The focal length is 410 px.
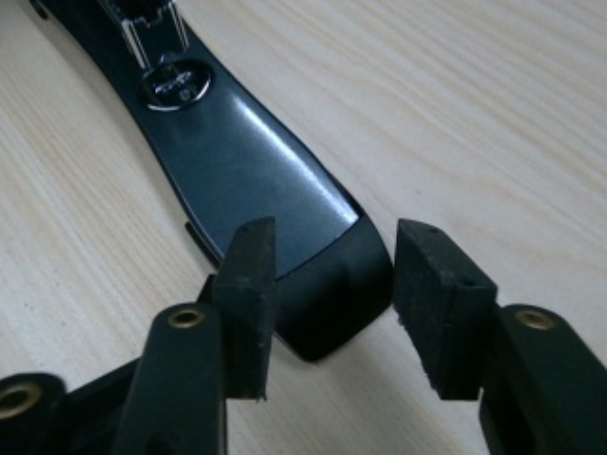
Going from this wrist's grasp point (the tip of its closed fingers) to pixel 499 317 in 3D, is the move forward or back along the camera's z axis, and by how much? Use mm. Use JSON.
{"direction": "back", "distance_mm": 43}

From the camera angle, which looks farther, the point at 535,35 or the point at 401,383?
the point at 535,35

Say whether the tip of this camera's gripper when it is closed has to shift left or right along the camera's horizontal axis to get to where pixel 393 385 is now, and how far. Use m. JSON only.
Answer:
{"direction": "right", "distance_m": 0.019}

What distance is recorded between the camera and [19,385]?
0.188ft

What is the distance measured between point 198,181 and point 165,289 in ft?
0.123

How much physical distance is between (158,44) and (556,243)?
151 millimetres

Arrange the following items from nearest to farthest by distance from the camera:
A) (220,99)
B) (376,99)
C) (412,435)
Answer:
(412,435)
(220,99)
(376,99)

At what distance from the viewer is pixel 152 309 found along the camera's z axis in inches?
5.26

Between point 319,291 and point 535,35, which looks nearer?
point 319,291

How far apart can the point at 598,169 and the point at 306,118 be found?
114 mm

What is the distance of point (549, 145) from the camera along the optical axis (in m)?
0.161

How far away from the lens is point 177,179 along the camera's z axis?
135 mm

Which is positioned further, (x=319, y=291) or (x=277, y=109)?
(x=277, y=109)

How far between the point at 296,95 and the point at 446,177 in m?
0.068

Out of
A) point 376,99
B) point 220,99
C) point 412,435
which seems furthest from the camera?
point 376,99

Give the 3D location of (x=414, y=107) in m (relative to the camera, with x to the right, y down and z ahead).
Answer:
(0.045, -0.049, 0.168)

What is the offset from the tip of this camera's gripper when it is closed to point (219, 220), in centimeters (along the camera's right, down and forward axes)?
(-3.5, -0.9, 1.7)

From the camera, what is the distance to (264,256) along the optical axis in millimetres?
81

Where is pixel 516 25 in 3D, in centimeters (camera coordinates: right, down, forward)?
(9.7, -9.2, 18.7)

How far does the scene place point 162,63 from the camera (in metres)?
0.152

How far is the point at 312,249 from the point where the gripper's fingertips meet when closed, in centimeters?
1.3

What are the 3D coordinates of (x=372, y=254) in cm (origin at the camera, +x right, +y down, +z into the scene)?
(2.1, 0.8, 12.7)

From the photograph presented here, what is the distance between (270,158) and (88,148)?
0.075m

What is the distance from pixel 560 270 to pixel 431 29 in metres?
0.117

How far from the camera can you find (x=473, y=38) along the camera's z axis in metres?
0.183

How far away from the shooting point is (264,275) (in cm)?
7.6

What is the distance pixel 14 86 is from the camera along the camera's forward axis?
0.559ft
